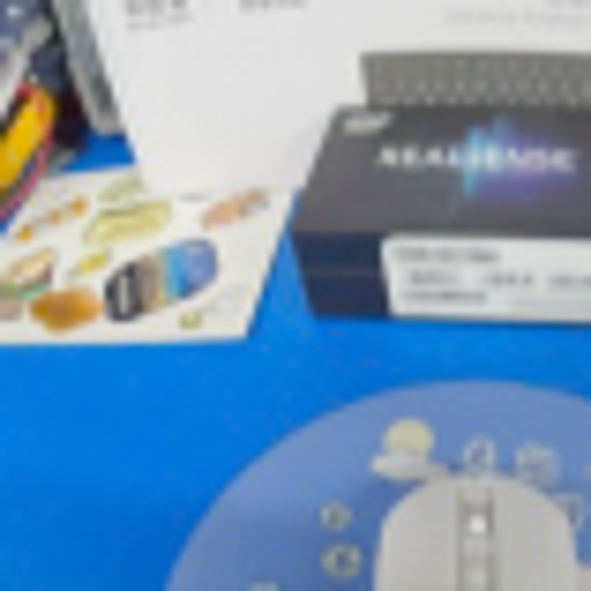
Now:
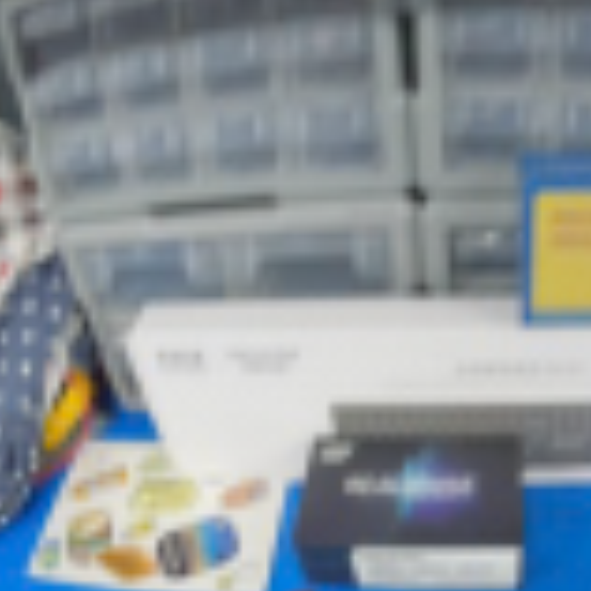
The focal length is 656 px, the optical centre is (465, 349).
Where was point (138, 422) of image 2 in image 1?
[110, 148]
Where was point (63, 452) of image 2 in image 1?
[12, 195]
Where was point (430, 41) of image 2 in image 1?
out of view
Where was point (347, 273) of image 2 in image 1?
out of view
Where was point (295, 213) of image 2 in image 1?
out of view
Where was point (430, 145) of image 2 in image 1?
out of view
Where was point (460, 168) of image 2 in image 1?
out of view
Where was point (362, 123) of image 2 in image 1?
out of view
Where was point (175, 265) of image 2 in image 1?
out of view
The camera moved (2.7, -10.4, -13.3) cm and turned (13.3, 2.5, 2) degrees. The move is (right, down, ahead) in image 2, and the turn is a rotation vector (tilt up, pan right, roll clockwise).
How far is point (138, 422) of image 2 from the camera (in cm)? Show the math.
Same point in image 1: (110, 148)
Lens distortion: too large to triangulate
Depth ≈ 53.9 cm
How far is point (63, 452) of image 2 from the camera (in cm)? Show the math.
Same point in image 1: (12, 195)
Lens distortion: too large to triangulate
Depth ≈ 49.4 cm
